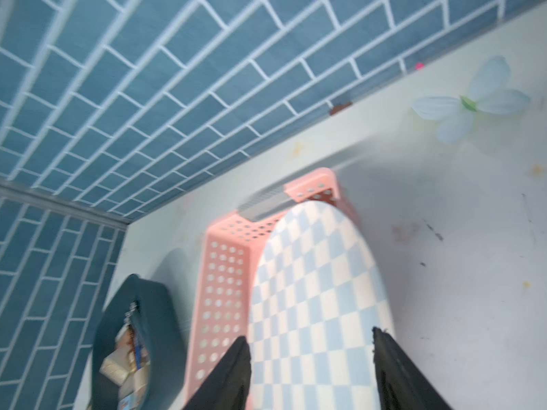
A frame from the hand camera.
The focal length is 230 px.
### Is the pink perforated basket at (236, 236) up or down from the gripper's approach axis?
Move the gripper down.

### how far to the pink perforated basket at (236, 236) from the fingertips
11.0 in, roughly.

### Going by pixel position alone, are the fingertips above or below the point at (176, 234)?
In the photo, the fingertips are below the point at (176, 234).

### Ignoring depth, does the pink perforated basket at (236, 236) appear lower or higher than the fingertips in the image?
The pink perforated basket at (236, 236) is higher in the image.

